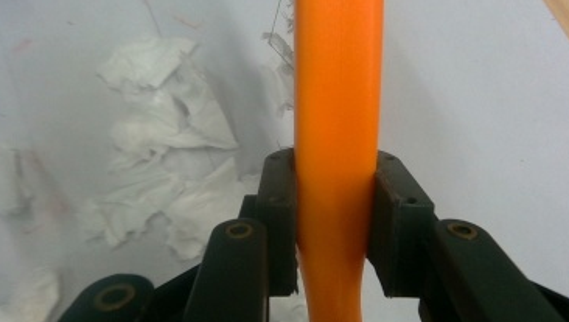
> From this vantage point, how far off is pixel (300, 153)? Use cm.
9.0 centimetres.
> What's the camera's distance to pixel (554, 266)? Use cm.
21.5 centimetres.
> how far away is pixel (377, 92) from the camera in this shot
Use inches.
3.4 inches.
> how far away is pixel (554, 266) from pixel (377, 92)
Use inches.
8.6 inches.
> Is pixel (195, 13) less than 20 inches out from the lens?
Yes.
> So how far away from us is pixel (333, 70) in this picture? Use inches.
3.3 inches.
